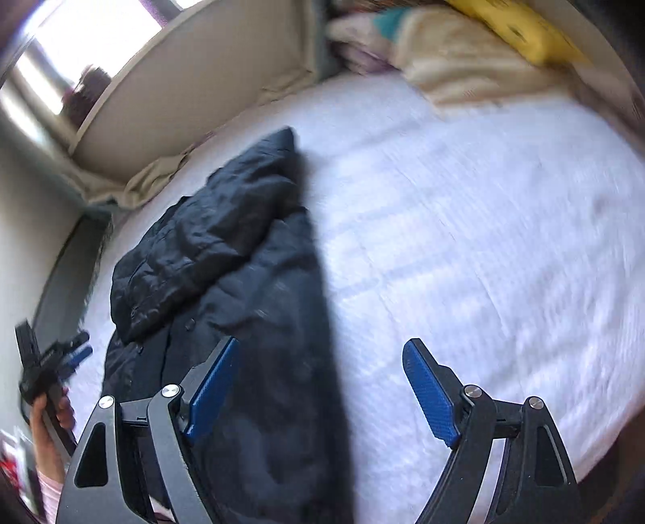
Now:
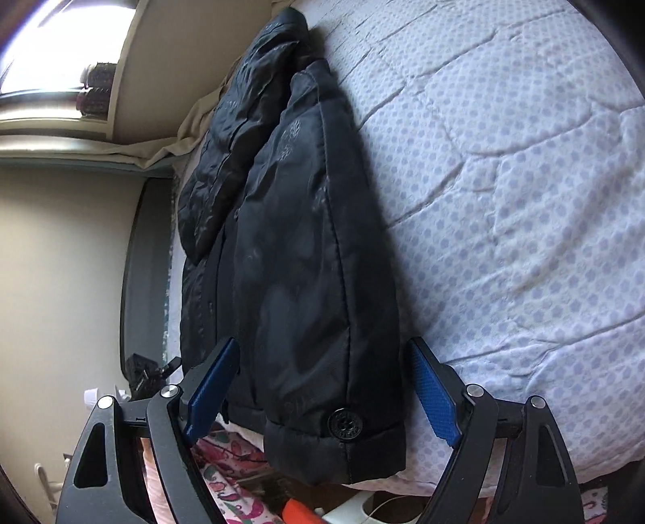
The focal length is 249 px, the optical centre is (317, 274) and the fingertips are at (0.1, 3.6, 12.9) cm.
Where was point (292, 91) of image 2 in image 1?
[272, 236]
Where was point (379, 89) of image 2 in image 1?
[351, 272]
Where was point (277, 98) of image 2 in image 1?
[255, 233]
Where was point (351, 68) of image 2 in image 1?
[329, 233]
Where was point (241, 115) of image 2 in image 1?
[216, 232]
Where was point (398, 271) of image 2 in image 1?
[346, 417]
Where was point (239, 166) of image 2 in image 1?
[200, 279]
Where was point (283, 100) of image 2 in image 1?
[258, 237]
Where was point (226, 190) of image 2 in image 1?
[180, 294]
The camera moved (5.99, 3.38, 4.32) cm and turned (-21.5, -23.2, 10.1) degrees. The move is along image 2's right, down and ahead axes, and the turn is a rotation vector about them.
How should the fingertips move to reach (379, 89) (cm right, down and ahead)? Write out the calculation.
In image 1: (351, 272)
Lens distortion: too large to triangulate
Estimated depth ≈ 12.5 cm
Right of the camera ≈ 4.0 cm
Down from the camera ≈ -12.1 cm
From the fingertips = (right, down, depth) - fingertips = (4.0, -12.1, 12.5) - (0.1, 3.6, 12.9) = (3.9, -15.7, -0.4) cm
Between the fingers? no
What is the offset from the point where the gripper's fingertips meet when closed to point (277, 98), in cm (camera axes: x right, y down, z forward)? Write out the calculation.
In image 1: (255, 233)
Lens distortion: too large to triangulate
Estimated depth ≈ 19.1 cm
Right of the camera ≈ -3.8 cm
Down from the camera ≈ -16.8 cm
From the fingertips = (right, down, depth) - fingertips = (-3.8, -16.8, 19.1) - (0.1, 3.6, 12.9) = (-3.9, -20.4, 6.2) cm
Between the fingers? no
